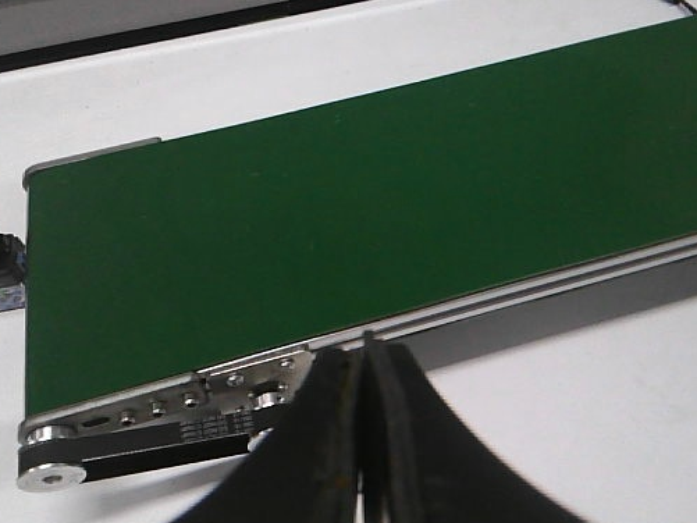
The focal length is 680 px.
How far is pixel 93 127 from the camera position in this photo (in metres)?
0.501

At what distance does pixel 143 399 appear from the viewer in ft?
1.023

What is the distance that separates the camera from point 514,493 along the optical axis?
0.241 ft

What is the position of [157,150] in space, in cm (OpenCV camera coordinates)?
(-11.0, -6.4, 39.4)

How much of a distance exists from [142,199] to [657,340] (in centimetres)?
29.4

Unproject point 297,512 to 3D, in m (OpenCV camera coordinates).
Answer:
(-0.005, 0.025, 0.069)

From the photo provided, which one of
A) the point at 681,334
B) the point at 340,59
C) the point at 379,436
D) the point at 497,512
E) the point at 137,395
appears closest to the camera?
the point at 497,512

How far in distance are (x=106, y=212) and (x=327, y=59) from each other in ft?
0.766

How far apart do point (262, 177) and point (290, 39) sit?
8.31 inches

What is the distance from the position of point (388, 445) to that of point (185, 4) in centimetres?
52.3

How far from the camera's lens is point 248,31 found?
55.1 cm

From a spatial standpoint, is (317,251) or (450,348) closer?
(317,251)

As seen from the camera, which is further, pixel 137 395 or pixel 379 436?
pixel 137 395

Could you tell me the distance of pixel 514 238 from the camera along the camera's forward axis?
34.2cm

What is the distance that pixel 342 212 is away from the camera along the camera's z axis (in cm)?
36.0

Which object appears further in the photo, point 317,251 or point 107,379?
point 317,251

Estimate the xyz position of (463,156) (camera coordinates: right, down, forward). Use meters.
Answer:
(0.064, -0.058, 0.375)

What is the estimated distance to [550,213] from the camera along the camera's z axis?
348 millimetres

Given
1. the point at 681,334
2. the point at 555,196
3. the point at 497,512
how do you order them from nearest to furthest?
1. the point at 497,512
2. the point at 555,196
3. the point at 681,334

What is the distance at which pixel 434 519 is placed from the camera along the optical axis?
6.8 centimetres

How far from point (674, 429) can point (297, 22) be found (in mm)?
403

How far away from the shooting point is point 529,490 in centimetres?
7.4

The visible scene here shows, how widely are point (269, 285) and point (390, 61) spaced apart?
0.258 metres
